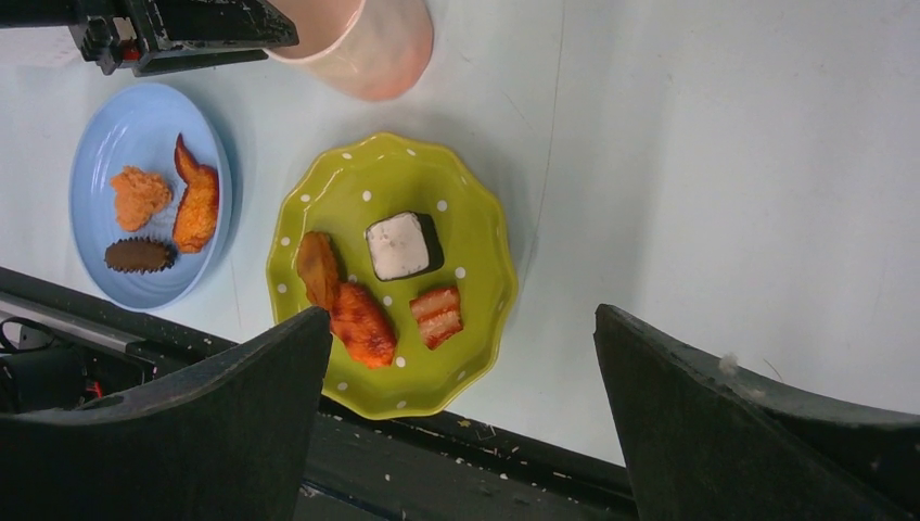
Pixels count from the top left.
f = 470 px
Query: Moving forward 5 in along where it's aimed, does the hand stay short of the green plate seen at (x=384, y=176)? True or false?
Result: true
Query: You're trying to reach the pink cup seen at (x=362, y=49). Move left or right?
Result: Left, that's it.
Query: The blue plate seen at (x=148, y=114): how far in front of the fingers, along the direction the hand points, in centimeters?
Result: 28.8 cm in the pointing direction.
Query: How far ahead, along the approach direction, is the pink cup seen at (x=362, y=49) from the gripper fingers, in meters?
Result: About 0.182 m along the axis.
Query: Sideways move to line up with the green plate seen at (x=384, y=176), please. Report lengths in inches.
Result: About 2.2 in to the left, I think.
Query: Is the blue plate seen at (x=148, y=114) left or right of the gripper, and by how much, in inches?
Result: 11.3 in to the left to line up with the blue plate seen at (x=148, y=114).
